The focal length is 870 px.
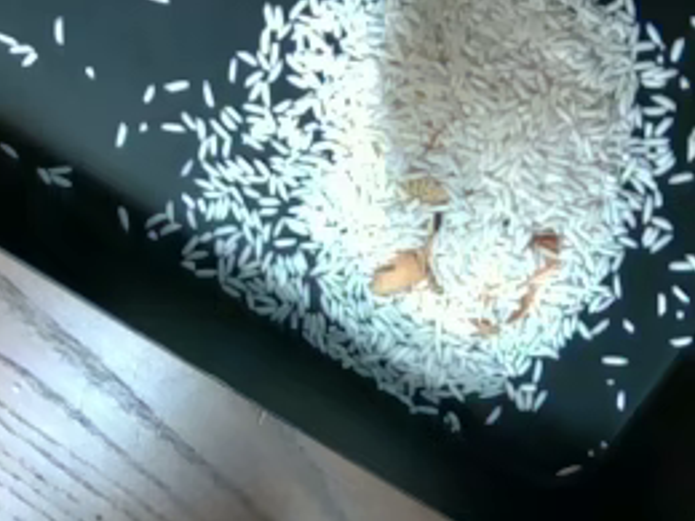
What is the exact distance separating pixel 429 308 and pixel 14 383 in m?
0.125

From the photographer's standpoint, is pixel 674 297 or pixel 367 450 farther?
pixel 674 297

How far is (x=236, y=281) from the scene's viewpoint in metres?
0.247

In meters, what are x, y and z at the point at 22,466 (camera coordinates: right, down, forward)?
(-0.100, 0.063, 0.260)

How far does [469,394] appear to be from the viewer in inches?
9.93

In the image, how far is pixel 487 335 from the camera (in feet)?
0.813

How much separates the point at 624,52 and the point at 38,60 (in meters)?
0.157

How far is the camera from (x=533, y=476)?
10.11 inches

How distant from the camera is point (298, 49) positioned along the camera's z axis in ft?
0.768

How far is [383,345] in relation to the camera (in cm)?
24.9

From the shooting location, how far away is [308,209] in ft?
0.792

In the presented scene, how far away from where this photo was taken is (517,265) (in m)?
0.243

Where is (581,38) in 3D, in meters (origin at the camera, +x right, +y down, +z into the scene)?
(0.061, -0.058, 0.233)

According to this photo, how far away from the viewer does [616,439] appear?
0.836ft

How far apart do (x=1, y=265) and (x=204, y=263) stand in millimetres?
60

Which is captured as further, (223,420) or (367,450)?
(223,420)

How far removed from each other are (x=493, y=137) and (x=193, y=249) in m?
0.088

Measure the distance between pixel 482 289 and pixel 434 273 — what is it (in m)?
0.014

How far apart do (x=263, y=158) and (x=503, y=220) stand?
6.8 cm

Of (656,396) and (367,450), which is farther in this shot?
(656,396)

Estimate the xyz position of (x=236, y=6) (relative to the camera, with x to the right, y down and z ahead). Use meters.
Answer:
(-0.030, -0.068, 0.232)
